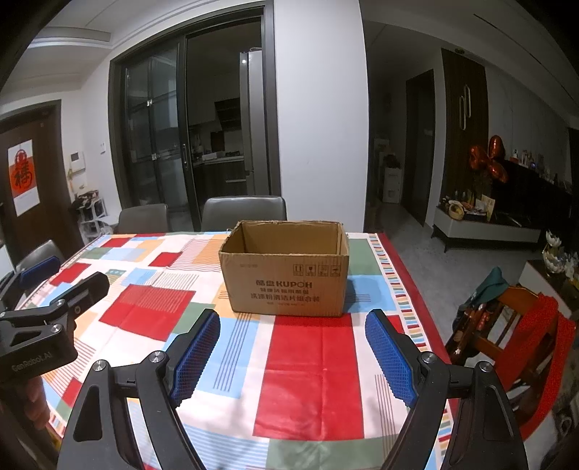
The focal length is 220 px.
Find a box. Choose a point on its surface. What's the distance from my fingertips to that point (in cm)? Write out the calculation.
Where the fingertips would meet: pixel (294, 310), depth ≈ 12.9 cm
Box: pixel (286, 268), depth ≈ 38.1 cm
Forward = object depth − fingertip depth = 38.1 − 12.9 = 25.2 cm
Right of the fingertips ≈ -1.2 cm
Down from the fingertips ≈ -0.4 cm
Total distance = √(forward² + right² + down²) = √(25.2² + (-1.2)² + (-0.4)²) = 25.2 cm
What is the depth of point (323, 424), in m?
0.24
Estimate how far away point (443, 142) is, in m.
1.86
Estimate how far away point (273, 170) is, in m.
1.44
